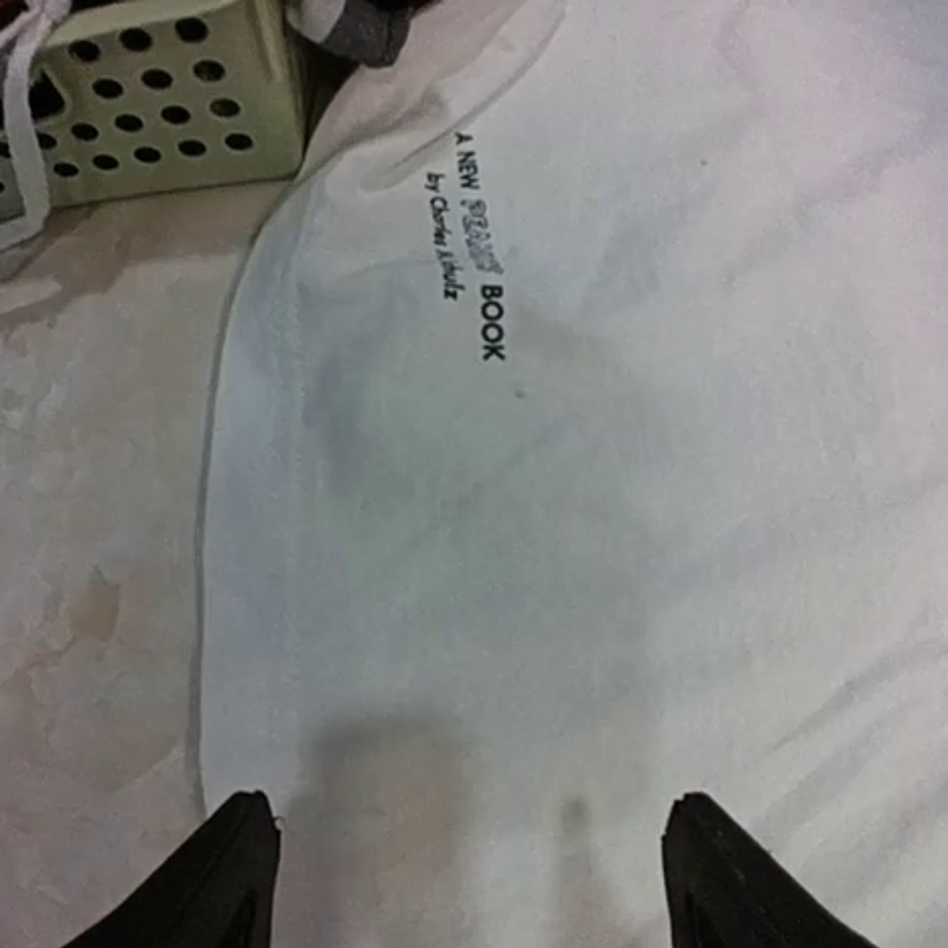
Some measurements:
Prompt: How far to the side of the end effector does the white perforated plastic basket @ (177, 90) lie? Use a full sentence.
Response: Measured left/right from the fingertips, the white perforated plastic basket @ (177, 90) sits 7.7 centimetres to the left.

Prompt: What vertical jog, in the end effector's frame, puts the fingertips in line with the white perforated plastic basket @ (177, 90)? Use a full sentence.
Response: The gripper's vertical error to the white perforated plastic basket @ (177, 90), expressed in its own frame, is 11.6 centimetres up.

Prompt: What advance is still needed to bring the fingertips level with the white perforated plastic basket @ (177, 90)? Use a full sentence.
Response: The white perforated plastic basket @ (177, 90) lies ahead of the gripper tips, along the gripper axis, by 11.8 centimetres.

